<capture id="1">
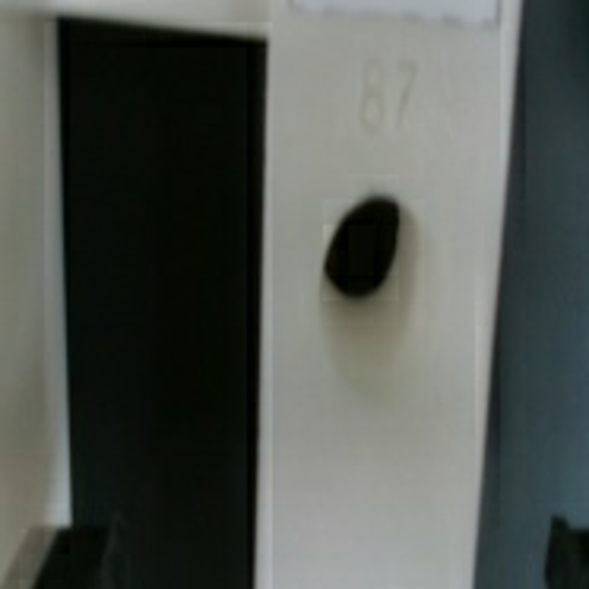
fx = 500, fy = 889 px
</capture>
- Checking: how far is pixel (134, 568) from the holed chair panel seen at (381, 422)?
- 62 mm.
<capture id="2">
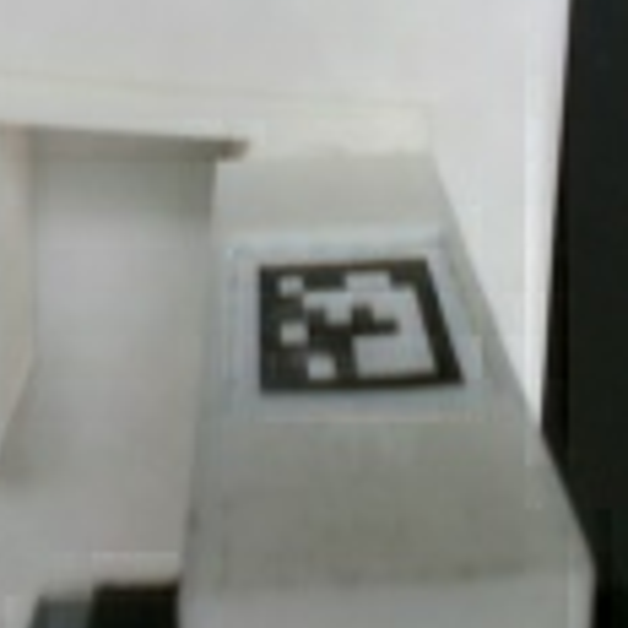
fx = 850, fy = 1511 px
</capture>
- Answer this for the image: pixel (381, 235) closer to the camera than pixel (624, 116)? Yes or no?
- Yes.
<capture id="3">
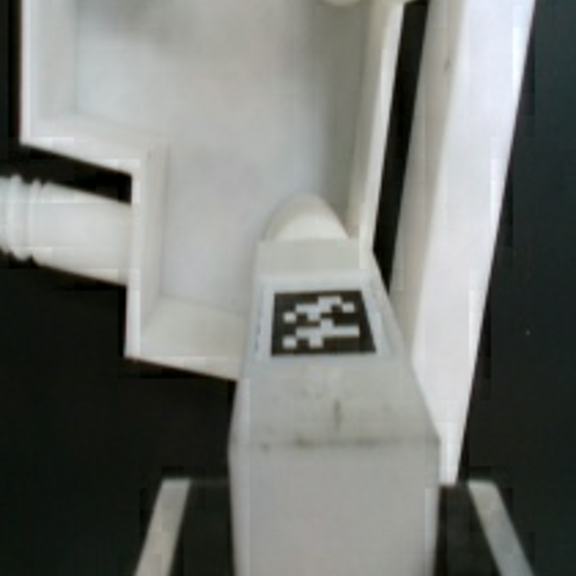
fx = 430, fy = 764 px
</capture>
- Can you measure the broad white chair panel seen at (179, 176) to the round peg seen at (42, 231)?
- 43 mm.
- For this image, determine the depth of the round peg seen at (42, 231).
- 135 mm.
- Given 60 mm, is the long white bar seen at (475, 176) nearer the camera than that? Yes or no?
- No.
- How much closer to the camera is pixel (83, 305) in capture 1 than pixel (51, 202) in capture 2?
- 58 mm.
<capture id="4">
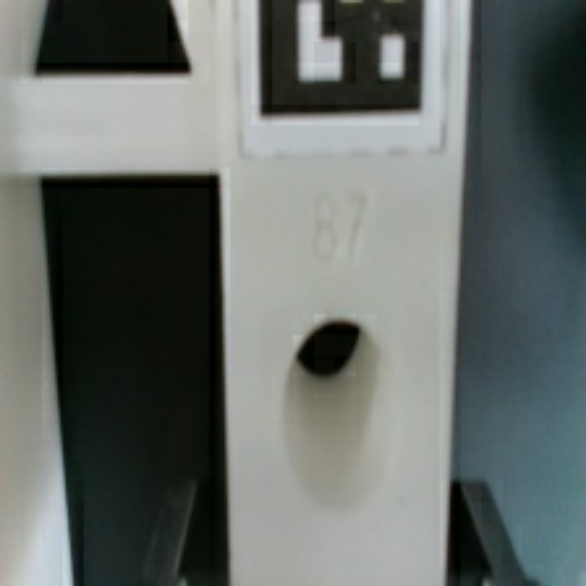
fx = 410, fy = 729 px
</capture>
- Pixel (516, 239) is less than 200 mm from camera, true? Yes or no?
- Yes.
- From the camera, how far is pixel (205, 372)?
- 88 mm.
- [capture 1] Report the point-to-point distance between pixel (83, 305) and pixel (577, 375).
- 98 mm.
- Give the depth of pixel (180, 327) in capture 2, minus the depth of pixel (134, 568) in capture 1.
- 56 mm.
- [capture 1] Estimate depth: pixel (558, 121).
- 91 mm.
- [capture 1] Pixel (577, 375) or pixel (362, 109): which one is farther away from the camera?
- Pixel (577, 375).
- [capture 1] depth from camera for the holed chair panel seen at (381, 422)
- 72 mm.
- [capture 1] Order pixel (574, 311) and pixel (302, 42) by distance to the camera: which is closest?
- Pixel (302, 42).
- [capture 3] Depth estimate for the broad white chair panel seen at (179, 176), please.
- 151 mm.
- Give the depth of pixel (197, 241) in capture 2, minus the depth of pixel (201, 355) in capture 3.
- 26 mm.
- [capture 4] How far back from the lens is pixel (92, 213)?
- 84 mm.
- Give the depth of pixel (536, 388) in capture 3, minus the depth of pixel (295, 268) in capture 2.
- 76 mm.
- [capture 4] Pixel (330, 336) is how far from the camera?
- 75 mm.
